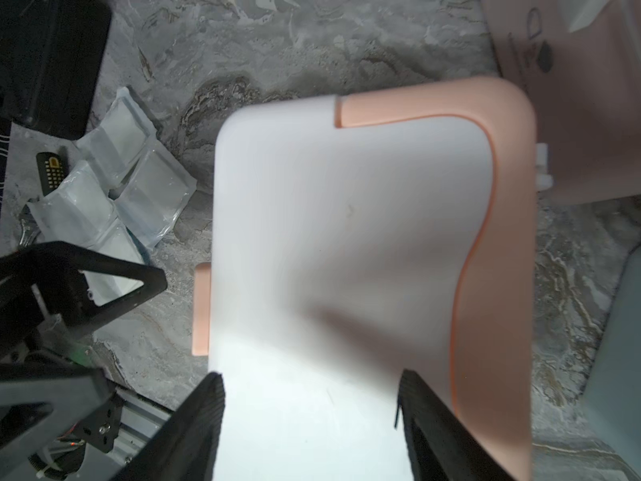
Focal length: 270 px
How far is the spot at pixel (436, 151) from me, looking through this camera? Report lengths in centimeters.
11.4 cm
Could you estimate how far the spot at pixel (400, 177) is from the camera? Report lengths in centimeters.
11.8 cm
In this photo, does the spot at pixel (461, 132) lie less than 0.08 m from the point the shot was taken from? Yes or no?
no
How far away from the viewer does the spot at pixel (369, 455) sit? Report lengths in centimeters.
12.6 cm
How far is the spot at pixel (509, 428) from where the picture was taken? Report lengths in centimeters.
10.8 cm
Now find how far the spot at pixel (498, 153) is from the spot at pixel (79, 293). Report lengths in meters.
0.266 m
